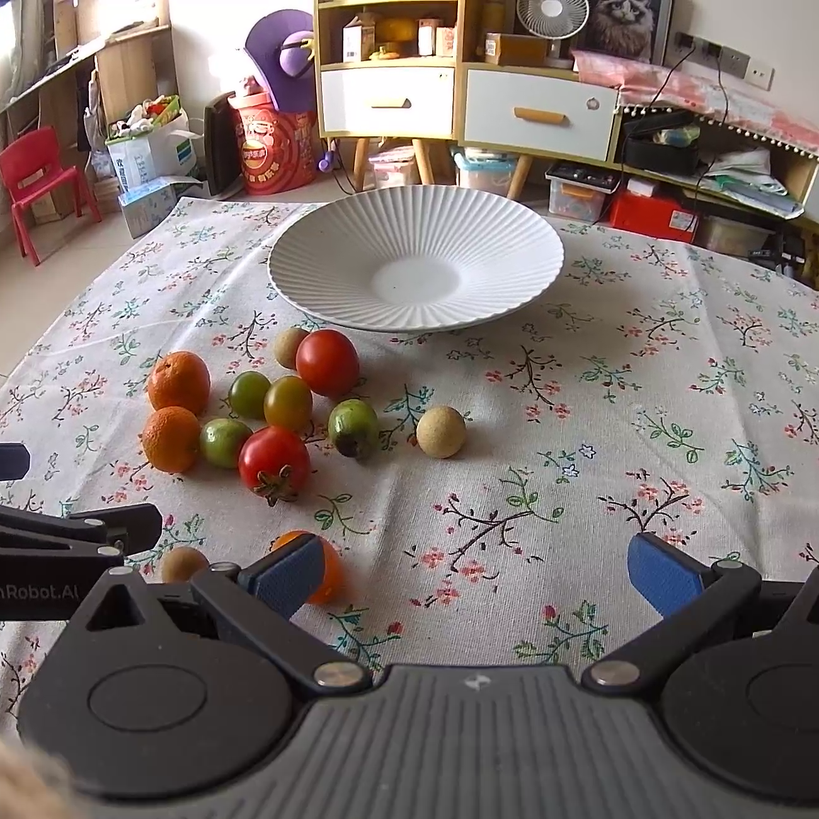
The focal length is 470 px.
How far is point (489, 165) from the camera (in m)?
1.088
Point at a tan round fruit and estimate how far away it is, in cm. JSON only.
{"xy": [439, 428], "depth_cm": 22.9}
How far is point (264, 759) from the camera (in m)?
0.036
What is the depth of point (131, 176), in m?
1.075
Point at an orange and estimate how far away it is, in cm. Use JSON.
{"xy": [169, 436], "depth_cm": 20.8}
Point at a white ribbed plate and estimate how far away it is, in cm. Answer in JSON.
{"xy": [418, 257], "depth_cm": 35.2}
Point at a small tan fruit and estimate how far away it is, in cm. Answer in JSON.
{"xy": [183, 561], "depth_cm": 17.3}
